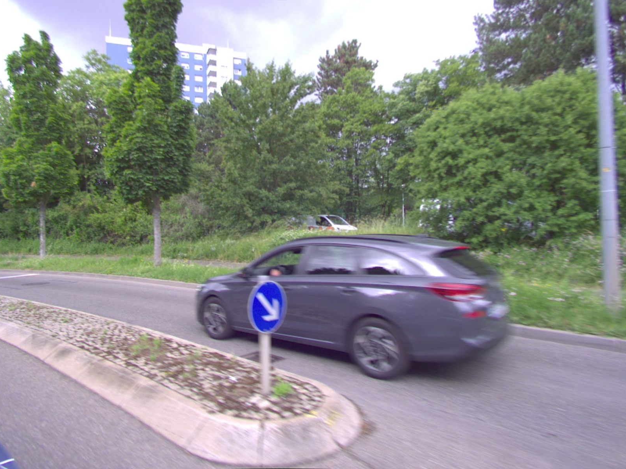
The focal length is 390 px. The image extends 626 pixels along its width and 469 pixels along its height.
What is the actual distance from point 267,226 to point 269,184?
253 centimetres

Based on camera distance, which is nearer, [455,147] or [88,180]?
[455,147]

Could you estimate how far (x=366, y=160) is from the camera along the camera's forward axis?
1180 inches

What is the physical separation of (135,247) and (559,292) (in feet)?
78.9

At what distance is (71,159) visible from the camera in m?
19.9

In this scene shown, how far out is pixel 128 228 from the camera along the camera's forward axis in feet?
77.4

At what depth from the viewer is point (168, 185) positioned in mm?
13812

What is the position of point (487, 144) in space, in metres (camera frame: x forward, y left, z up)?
(12.01, -5.15, 2.61)

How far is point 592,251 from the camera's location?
10.5 metres

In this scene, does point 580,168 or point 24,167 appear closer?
point 580,168

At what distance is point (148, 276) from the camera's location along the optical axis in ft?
42.6

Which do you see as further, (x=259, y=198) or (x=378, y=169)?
(x=378, y=169)

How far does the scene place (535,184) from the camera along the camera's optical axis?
11211mm

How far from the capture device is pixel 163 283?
39.5 feet

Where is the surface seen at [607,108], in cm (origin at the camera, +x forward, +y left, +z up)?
(589, -417, 175)

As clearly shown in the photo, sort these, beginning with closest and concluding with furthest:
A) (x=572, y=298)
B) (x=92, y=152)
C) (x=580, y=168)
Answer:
(x=572, y=298) → (x=580, y=168) → (x=92, y=152)

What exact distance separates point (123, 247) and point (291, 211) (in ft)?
37.0

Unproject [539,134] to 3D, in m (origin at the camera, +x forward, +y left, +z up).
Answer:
(10.89, -6.02, 2.60)

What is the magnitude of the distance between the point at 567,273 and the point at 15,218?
118 ft

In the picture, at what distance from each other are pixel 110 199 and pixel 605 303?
31310mm

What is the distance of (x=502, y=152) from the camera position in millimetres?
11791

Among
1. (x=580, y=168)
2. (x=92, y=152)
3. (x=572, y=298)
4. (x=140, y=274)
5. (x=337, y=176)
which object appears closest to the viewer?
(x=572, y=298)

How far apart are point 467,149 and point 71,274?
52.2ft
